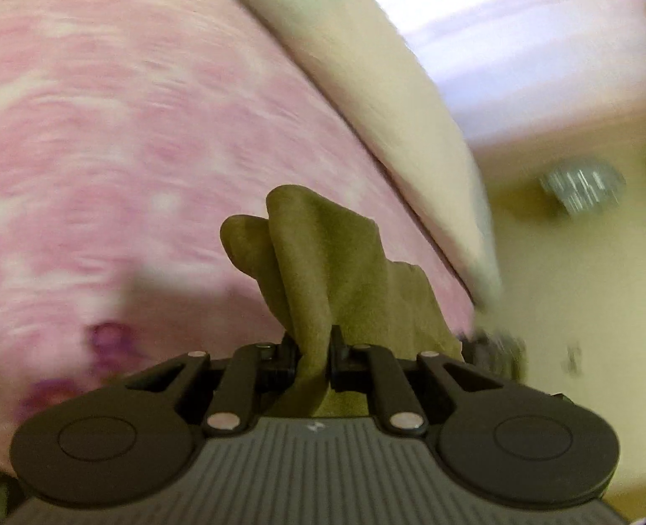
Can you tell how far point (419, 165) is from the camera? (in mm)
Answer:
686
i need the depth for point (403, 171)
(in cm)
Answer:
67.8
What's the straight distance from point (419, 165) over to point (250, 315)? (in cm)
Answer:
54.1
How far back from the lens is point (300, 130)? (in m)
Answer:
0.494
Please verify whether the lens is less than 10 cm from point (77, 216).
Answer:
no
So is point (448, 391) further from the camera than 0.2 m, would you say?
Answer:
no
